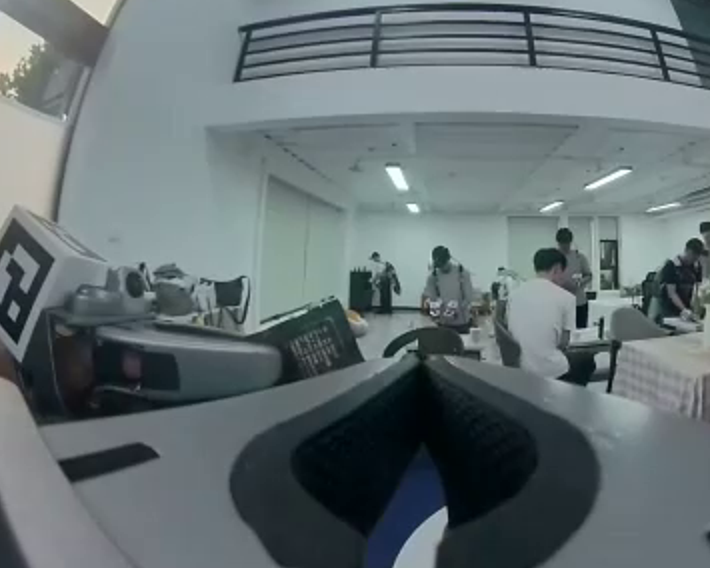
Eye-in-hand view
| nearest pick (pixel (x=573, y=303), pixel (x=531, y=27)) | pixel (x=573, y=303) |
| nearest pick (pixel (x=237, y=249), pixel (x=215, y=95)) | pixel (x=215, y=95) |
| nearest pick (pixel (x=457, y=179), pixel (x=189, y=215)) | pixel (x=189, y=215) |
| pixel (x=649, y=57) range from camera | 1.70 m |
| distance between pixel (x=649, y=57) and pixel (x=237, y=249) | 5.46 m |
